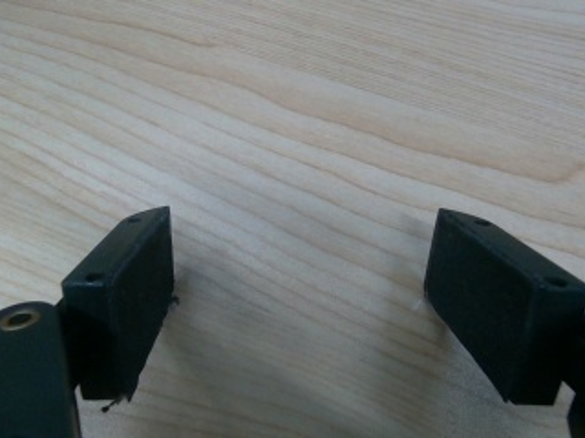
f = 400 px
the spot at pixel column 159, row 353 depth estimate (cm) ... 10
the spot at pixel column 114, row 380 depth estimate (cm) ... 7
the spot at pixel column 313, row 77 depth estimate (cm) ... 15
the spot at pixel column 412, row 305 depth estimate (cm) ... 11
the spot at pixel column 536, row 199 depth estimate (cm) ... 13
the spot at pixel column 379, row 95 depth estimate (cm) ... 14
